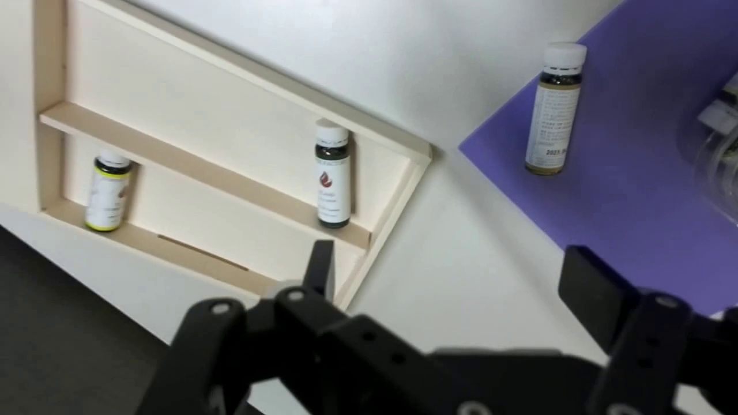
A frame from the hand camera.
The range from the camera to the purple sheet seen at (622, 241) is 31.8 centimeters.
The loose bottle seen at (553, 119) is roughly 2.5 centimeters across.
Looking through the camera, the loose bottle seen at (553, 119) is about 26.2 centimeters away.
The distance separating the tray seen at (219, 120) and the loose bottle seen at (553, 119) is roughly 22.2 centimeters.
